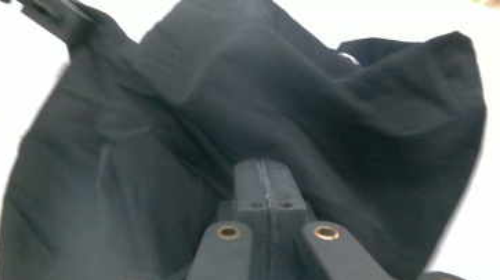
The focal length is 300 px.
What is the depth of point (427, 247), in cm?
13.4
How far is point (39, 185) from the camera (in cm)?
15.9
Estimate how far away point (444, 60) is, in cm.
16.7
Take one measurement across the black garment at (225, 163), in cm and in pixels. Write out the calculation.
Physical size ≈ 24.6 cm
Endpoints: (14, 167), (473, 160)
Size in the image = √((473 − 14)² + (167 − 160)²) = 459 px
